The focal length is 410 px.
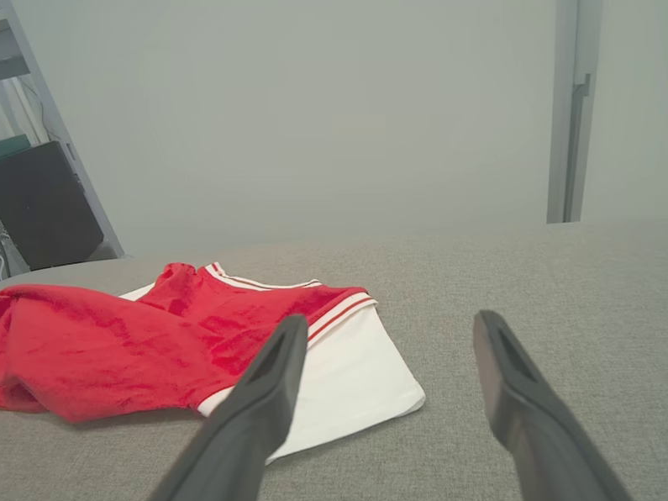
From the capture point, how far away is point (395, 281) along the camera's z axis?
1.323 ft

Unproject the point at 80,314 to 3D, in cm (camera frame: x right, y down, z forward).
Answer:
(-20.6, 5.4, 35.9)

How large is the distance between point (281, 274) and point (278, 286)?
0.03 meters

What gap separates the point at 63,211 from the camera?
1.82m

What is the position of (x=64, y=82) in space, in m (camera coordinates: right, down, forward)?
(-0.522, -0.324, 0.896)

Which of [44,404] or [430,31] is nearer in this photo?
[44,404]

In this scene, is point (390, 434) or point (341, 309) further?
point (341, 309)

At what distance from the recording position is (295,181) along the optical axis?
2.846ft

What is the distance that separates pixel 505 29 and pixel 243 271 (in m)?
0.56

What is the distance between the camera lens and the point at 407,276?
40.6 cm

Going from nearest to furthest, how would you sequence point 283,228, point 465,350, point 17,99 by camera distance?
1. point 465,350
2. point 283,228
3. point 17,99

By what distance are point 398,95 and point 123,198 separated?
0.64 meters

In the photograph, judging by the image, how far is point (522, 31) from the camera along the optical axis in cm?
66.2

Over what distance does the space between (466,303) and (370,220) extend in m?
0.53

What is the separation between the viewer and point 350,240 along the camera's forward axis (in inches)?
21.10

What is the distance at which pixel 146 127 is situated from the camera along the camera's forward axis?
89.5 cm

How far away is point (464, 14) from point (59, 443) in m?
0.75

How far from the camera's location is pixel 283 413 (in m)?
0.08

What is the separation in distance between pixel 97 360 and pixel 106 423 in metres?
0.04

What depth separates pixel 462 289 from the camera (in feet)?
1.20

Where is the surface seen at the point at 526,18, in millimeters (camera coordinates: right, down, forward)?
(304, -367, 653)

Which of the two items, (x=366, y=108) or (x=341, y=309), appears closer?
(x=341, y=309)

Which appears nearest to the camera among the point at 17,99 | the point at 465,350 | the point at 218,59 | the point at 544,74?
the point at 465,350
